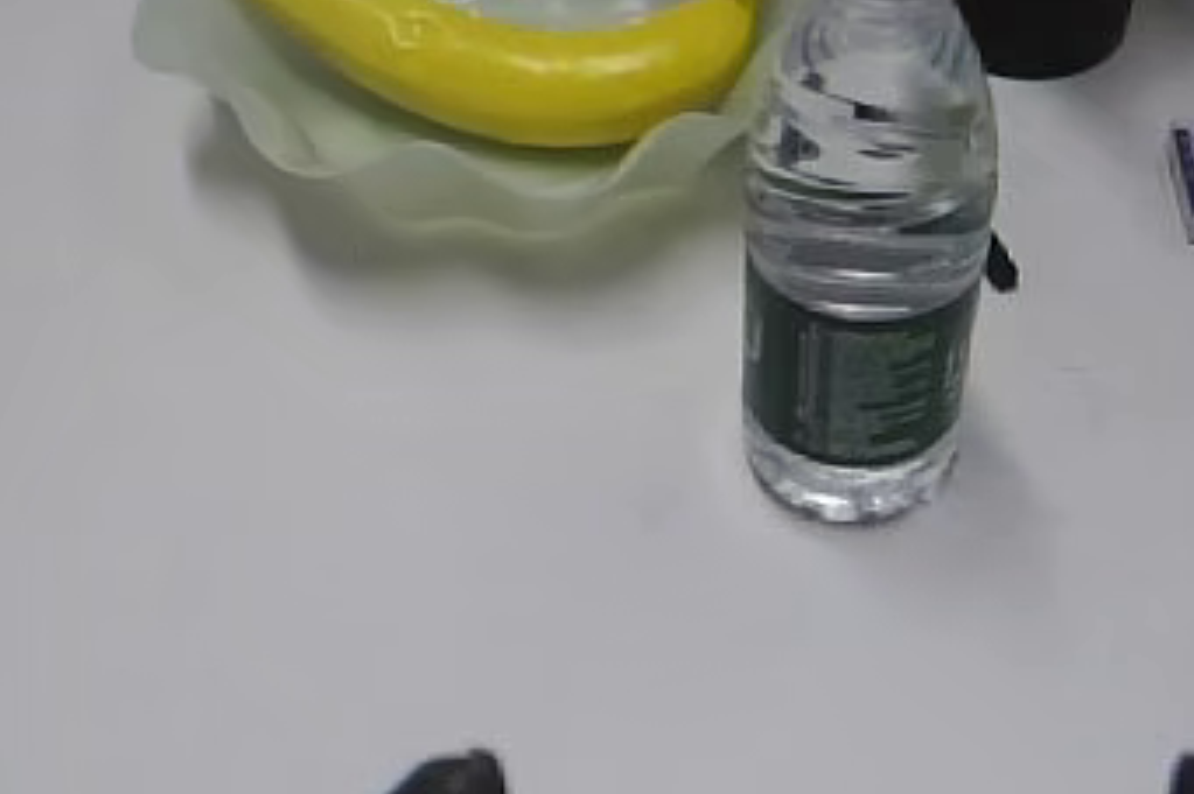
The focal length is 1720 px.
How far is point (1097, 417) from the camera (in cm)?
48.2
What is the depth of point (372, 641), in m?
0.420
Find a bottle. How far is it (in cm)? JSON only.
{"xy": [873, 138], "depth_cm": 35.6}
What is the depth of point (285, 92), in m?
0.550
